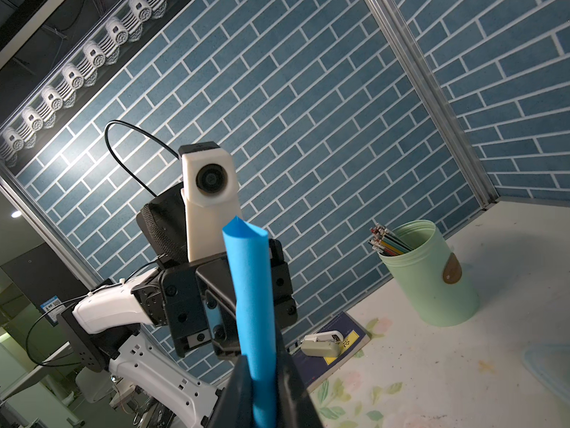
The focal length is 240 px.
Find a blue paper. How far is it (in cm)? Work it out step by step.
Position in the image: (263, 344)
Opposite edges: (237, 327), (274, 321)
Apparent size = √((274 − 237)² + (327 − 321)²) = 37 px
True size ≈ 1.2 cm
Depth = focal length × true size / apparent size = 240 × 1.2 / 37 = 7.8 cm
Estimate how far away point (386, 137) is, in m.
0.647
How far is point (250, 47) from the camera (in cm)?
60.0
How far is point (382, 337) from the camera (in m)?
0.506
